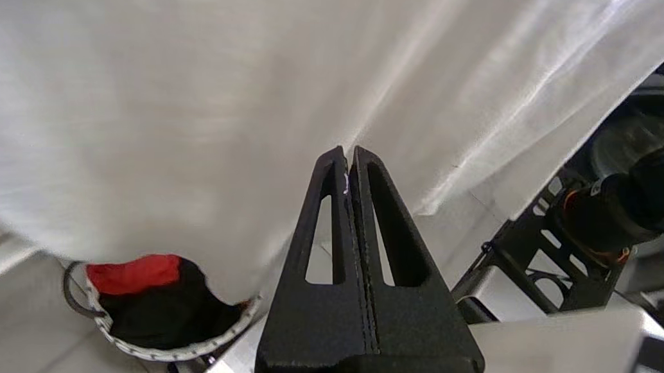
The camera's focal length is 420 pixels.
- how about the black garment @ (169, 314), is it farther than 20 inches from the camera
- yes
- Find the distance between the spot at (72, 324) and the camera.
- 39.9 inches
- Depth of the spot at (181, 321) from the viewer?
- 32.4 inches
